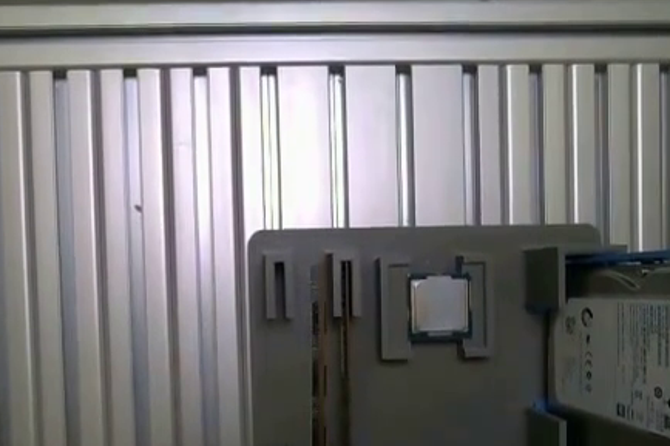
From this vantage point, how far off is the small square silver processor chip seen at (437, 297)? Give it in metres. 0.337 m
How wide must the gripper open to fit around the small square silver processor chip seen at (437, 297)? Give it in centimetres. 3.2 cm
